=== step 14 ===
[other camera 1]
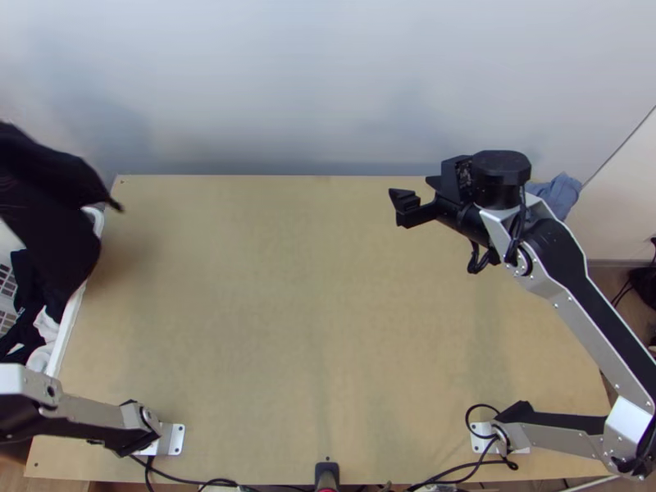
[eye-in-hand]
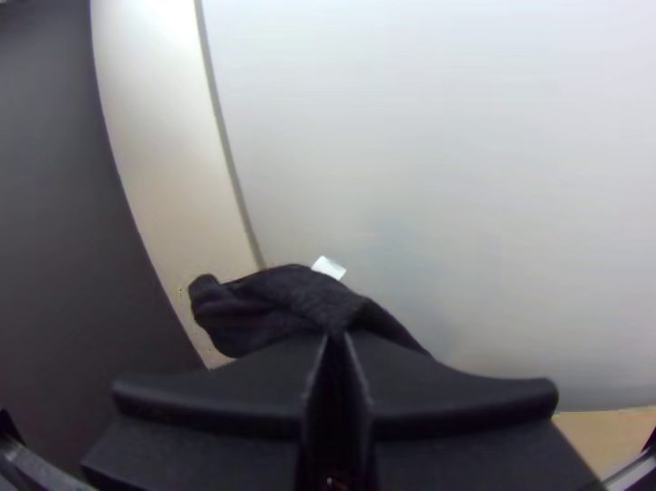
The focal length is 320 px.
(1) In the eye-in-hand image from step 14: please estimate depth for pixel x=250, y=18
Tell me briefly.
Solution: 0.493m or so.
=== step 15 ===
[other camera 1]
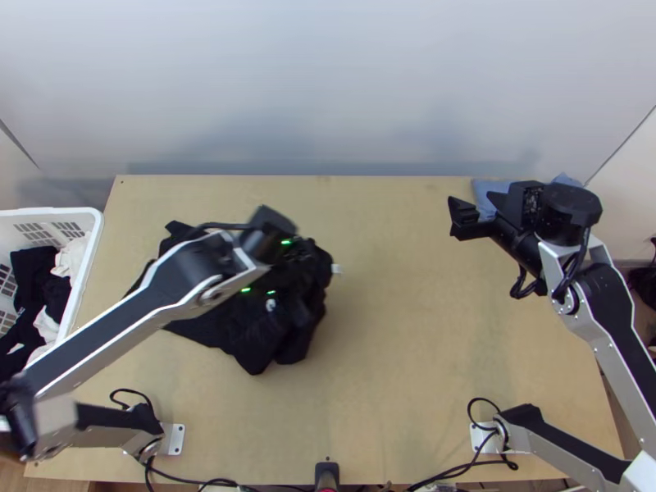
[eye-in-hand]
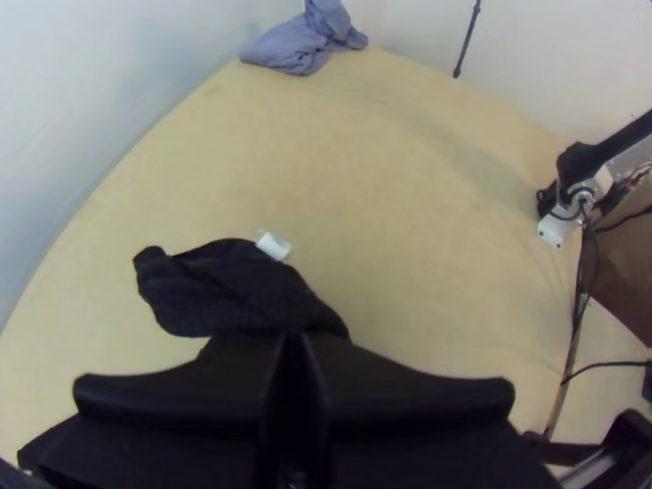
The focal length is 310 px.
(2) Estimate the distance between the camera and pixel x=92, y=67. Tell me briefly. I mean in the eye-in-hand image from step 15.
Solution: 0.374m.
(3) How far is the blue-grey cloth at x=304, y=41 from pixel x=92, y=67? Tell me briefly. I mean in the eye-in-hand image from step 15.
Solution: Approximately 0.409m.
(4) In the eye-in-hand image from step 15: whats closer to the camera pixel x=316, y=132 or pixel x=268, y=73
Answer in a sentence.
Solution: It looks like pixel x=316, y=132 is nearer.
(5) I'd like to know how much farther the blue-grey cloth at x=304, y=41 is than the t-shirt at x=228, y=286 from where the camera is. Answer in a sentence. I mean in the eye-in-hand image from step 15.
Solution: Depth difference is 0.409m.
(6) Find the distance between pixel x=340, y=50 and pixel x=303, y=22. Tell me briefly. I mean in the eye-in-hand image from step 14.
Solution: About 0.093m apart.
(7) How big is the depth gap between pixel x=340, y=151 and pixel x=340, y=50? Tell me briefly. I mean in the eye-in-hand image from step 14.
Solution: Estimated 0.095m.
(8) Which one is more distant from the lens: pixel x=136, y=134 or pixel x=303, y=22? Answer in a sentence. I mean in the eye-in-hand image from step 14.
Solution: I think pixel x=136, y=134.
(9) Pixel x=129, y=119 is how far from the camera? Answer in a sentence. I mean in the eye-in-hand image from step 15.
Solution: It's roughly 0.519m from the lens.
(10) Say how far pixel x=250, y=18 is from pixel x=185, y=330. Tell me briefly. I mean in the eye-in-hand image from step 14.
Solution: 1.173m
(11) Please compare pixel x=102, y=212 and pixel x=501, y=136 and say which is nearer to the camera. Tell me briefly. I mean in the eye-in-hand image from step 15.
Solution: Should be pixel x=102, y=212.
